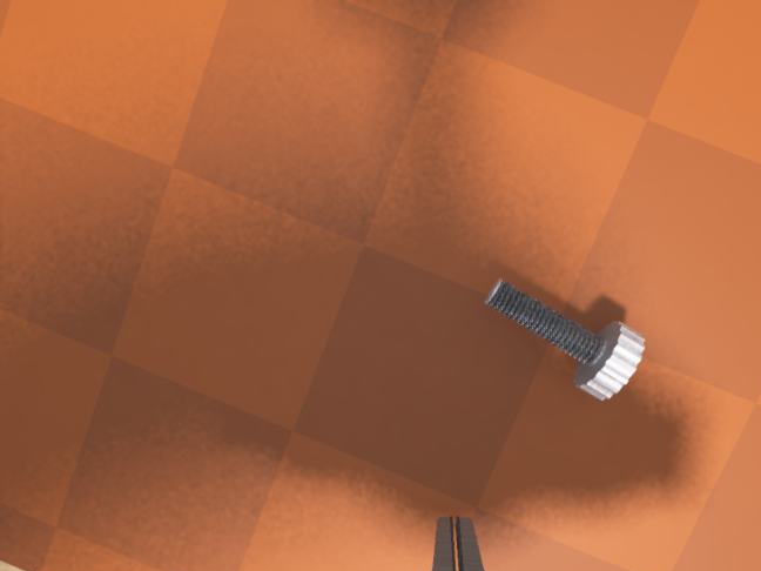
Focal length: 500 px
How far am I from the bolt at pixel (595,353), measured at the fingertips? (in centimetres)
about 5.7 cm
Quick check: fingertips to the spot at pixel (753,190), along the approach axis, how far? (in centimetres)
about 3.1 cm
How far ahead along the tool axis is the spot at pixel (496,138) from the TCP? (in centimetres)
about 3.9 cm
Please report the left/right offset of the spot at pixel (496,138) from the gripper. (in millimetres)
11 mm right
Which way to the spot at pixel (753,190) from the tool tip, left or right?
right
